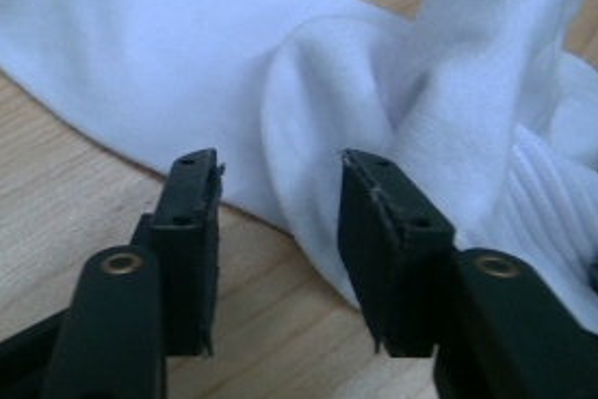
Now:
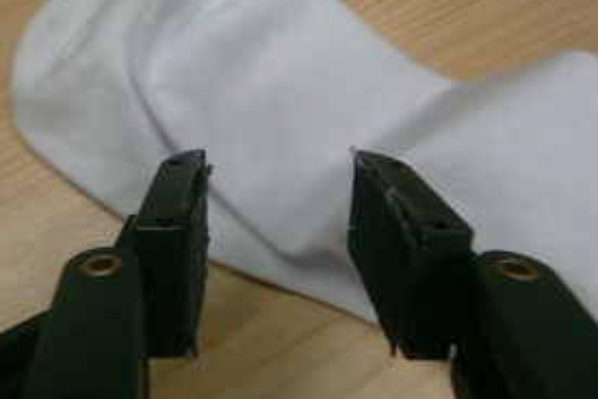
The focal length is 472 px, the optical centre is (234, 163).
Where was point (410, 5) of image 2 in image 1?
out of view
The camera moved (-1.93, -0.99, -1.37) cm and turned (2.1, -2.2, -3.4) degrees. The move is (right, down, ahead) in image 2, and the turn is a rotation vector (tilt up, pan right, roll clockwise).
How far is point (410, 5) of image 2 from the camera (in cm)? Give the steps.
Match in image 1: out of view, so can't triangulate
Depth by eye ≈ 17.8 cm
